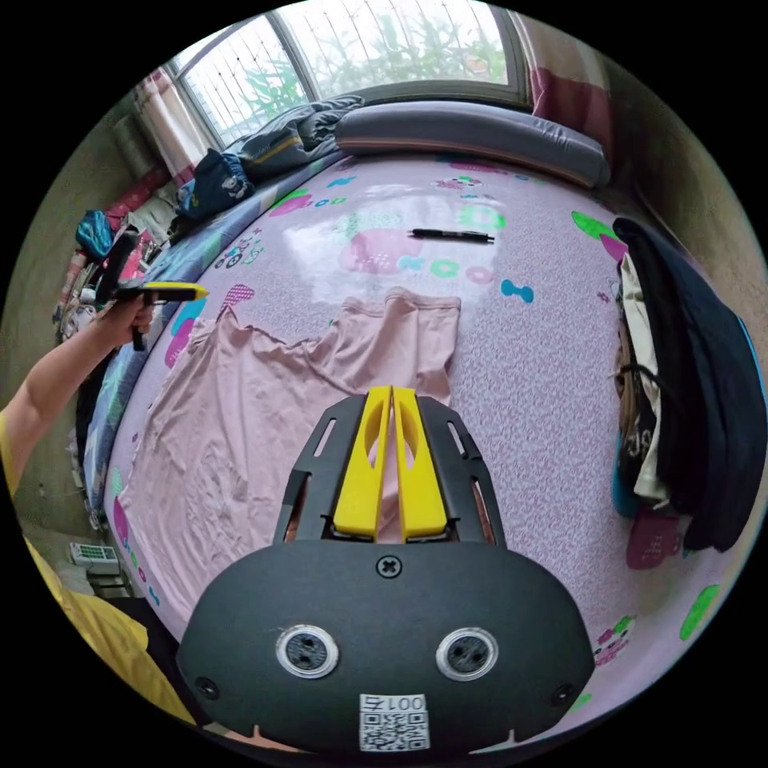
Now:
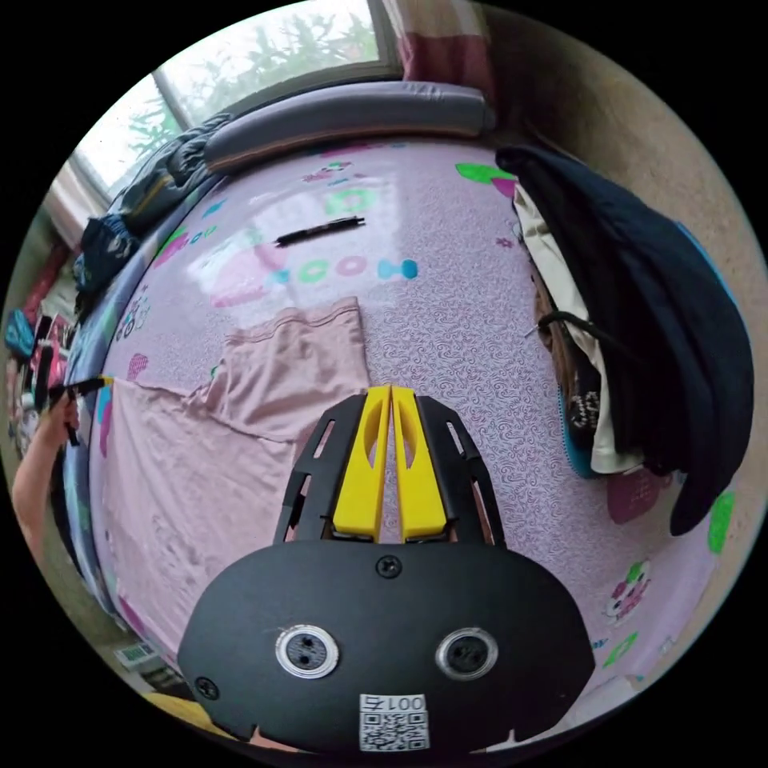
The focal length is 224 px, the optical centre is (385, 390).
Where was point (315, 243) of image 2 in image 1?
[444, 245]
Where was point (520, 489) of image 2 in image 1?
[570, 502]
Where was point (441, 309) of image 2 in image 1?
[546, 335]
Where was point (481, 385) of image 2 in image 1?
[564, 406]
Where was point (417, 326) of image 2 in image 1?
[526, 343]
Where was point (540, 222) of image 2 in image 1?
[638, 290]
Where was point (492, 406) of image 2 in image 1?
[568, 425]
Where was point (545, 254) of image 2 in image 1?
[636, 316]
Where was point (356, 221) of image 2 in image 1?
[486, 238]
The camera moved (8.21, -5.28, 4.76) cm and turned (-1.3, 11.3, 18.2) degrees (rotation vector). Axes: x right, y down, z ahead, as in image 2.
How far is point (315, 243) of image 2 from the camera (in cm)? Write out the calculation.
Same point in image 1: (444, 245)
Lens distortion: too large to triangulate
Estimated depth ≈ 37.6 cm
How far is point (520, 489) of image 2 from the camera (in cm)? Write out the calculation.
Same point in image 1: (570, 502)
Lens distortion: too large to triangulate
Estimated depth ≈ 23.3 cm
